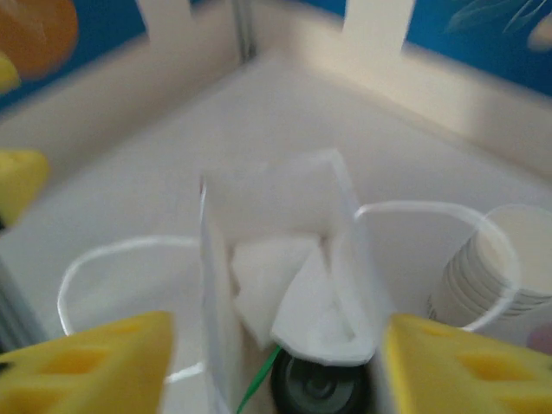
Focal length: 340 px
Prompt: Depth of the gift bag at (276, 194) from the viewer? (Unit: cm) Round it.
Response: about 30 centimetres

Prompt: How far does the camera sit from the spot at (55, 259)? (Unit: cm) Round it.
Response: about 54 centimetres

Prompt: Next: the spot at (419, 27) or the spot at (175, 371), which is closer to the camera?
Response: the spot at (175, 371)

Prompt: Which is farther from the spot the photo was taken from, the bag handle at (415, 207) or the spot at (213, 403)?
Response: the bag handle at (415, 207)

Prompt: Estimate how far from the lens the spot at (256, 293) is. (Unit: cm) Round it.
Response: about 33 centimetres

